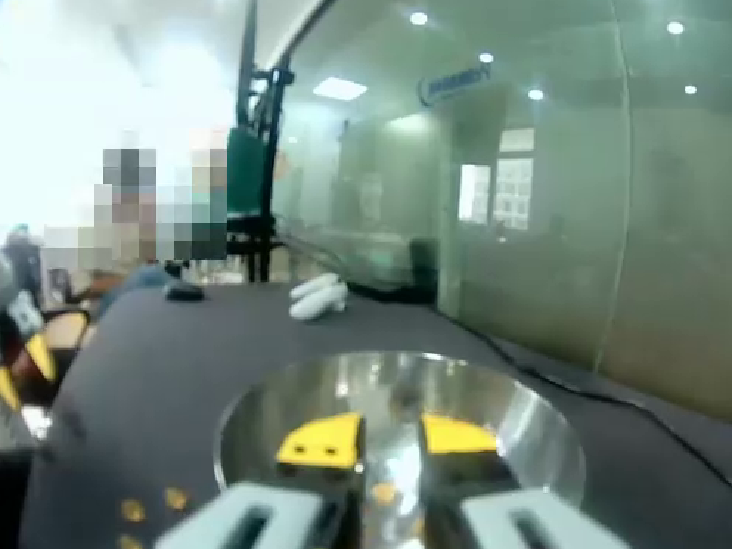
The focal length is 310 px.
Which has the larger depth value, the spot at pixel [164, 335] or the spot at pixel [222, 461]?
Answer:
spot at pixel [164, 335]
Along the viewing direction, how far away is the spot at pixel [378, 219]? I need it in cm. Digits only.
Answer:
94.2
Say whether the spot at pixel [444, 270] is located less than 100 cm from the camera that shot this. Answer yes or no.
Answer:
Yes.
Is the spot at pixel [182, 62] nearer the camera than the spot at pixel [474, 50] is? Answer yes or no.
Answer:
No.
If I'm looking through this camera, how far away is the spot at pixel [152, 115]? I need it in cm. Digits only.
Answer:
217.0
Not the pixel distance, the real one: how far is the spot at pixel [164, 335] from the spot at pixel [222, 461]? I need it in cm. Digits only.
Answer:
40.7
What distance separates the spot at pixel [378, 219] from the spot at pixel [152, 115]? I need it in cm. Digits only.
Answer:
279.7
